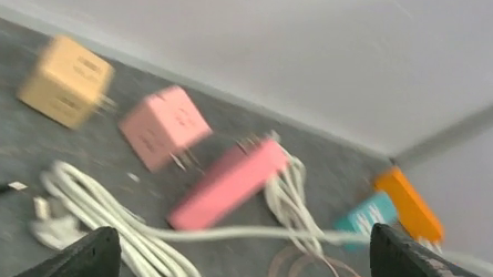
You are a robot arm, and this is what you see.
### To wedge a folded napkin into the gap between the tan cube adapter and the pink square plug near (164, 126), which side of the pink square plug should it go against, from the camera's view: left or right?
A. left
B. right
A. left

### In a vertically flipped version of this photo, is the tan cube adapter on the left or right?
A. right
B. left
B. left

